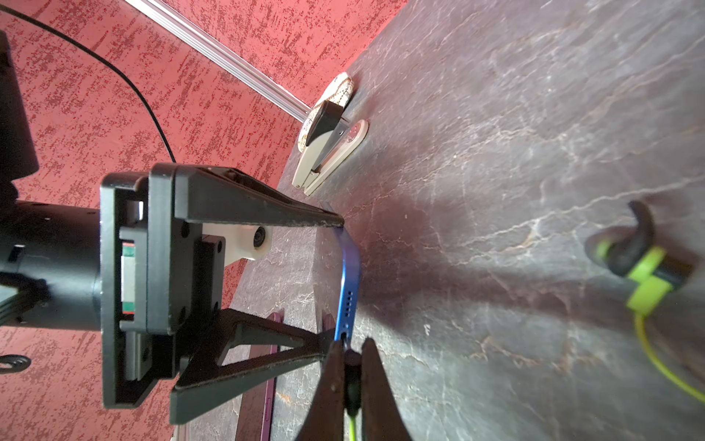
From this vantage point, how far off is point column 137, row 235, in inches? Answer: About 4in
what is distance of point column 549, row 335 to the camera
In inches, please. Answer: About 4in
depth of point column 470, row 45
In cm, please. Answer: About 22cm
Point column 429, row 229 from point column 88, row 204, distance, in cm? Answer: About 66cm
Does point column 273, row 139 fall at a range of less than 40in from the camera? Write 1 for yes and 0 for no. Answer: 1
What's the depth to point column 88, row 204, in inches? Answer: About 19in
